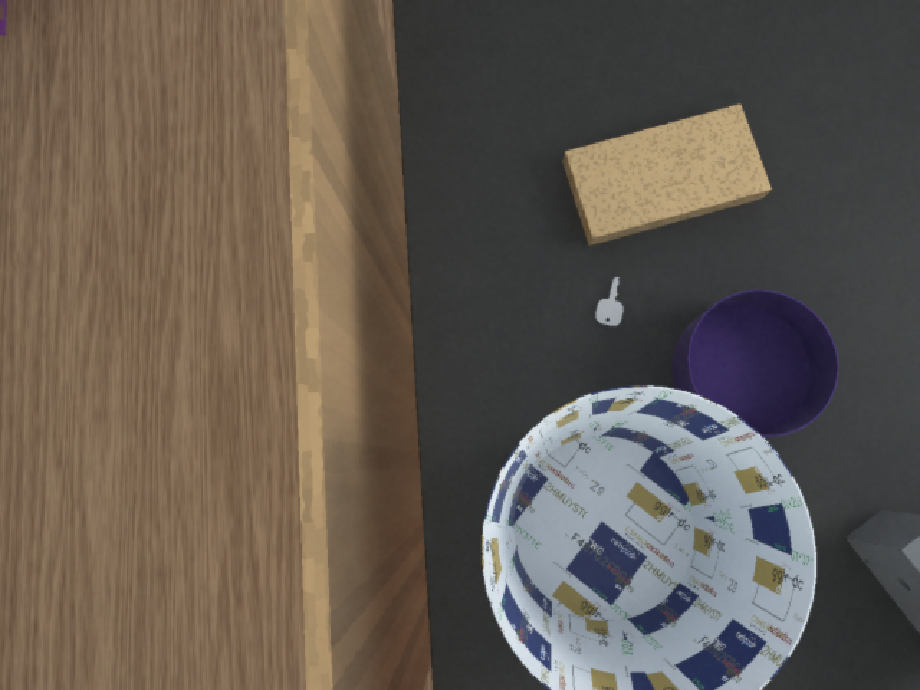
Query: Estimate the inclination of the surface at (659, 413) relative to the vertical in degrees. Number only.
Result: 8
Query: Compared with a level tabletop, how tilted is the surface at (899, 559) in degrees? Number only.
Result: 89
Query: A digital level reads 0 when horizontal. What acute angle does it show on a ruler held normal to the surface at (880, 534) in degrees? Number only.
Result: 0
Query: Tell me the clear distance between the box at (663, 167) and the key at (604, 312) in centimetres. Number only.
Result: 3.9
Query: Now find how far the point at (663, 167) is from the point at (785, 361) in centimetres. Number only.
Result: 22.4
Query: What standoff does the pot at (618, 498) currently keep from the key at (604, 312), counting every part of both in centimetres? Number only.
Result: 10.7
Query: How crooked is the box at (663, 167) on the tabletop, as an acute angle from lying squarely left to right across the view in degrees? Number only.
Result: 15
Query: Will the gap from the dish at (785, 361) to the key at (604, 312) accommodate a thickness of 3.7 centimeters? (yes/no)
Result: yes
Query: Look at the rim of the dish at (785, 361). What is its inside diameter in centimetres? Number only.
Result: 13.0
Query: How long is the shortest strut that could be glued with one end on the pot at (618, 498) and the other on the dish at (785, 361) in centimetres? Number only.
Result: 4.2
